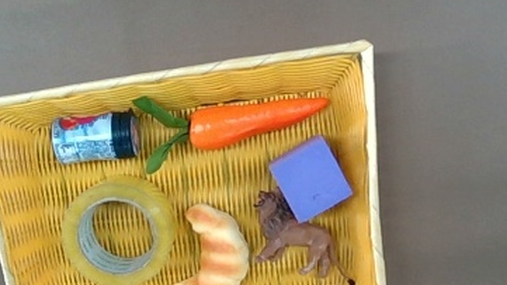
Operator: How far into the scene is the tape, counting from the camera?
(A) 83.4 in (B) 22.6 in (C) 43.4 in
Robot: B
Operator: Ignore everything else; how wide is the tape?
(A) 4.7 in (B) 8.2 in
Robot: A
Operator: Estimate the real-world distance between the croissant at (226, 250) and the tape at (117, 271).
(A) 2.3 in (B) 1.2 in (C) 4.7 in
Robot: C
